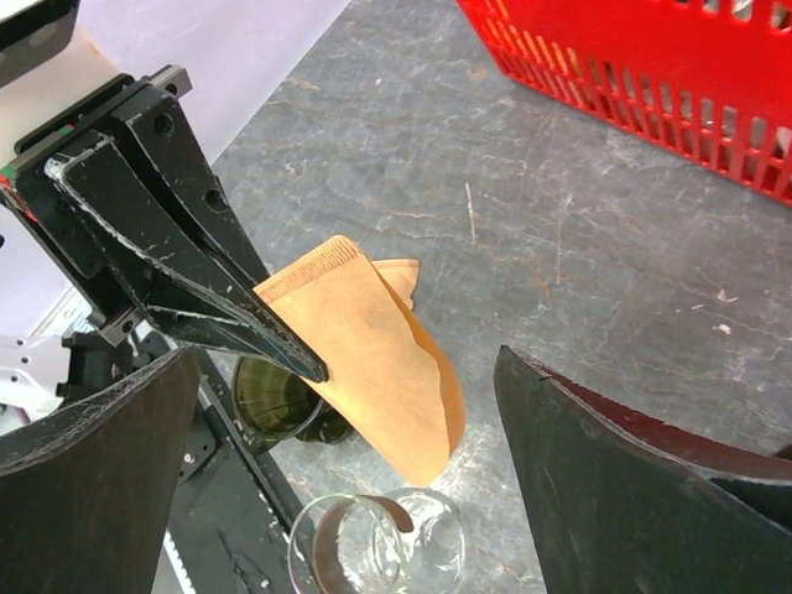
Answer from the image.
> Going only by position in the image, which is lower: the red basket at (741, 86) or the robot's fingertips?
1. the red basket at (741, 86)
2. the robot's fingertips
2. the robot's fingertips
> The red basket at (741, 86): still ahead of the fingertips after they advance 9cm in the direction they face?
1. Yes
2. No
1. Yes
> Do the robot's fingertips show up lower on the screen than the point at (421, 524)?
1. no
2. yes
1. no
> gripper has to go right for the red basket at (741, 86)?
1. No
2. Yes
2. Yes
